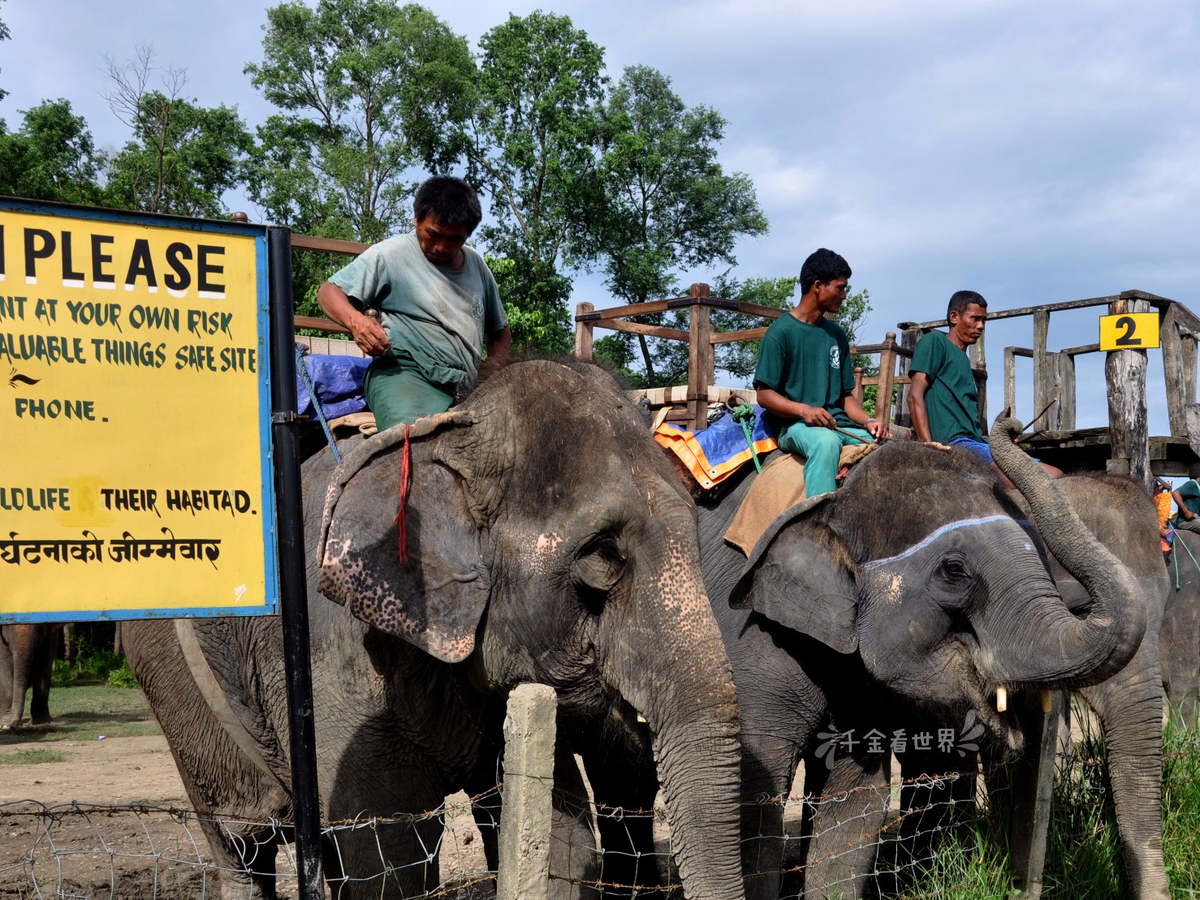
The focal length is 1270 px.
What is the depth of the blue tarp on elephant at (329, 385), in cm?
531.2
